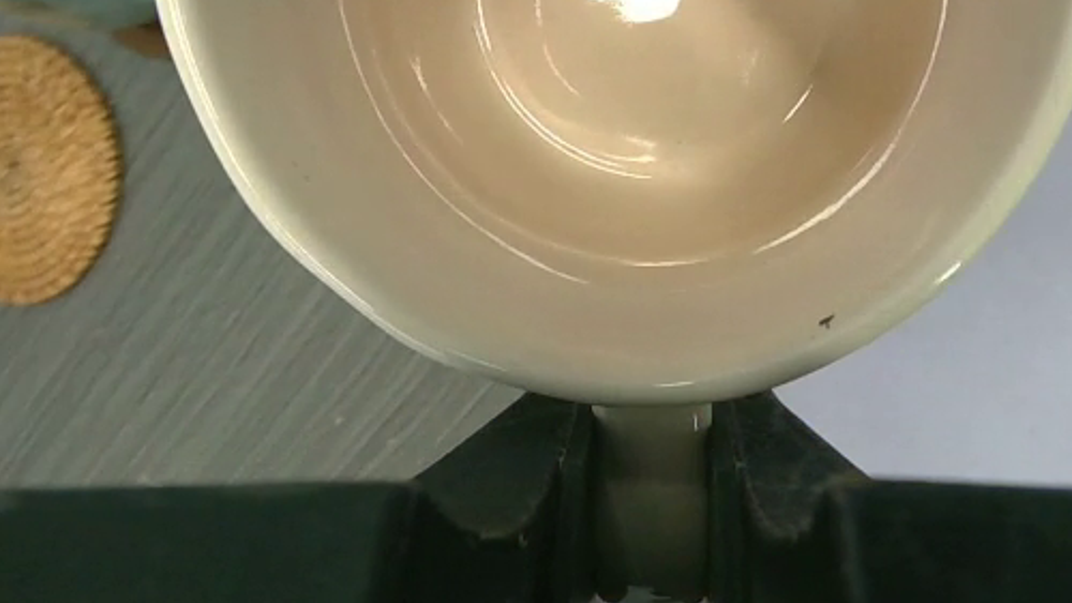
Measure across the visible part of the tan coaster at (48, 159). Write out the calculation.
Physical size: about 10.0 cm
Opposite edges: (48, 46), (48, 299)
Apparent size = 299 - 46 = 253 px
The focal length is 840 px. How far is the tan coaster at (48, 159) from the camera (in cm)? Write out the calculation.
Depth = focal length * physical size / apparent size = 840 * 10.0 / 253 = 33.2 cm
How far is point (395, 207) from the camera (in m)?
0.103
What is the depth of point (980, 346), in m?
0.230
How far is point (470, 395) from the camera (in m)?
0.280
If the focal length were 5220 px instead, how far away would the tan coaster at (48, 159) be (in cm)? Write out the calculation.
Depth = focal length * physical size / apparent size = 5220 * 10.0 / 253 = 206.3 cm
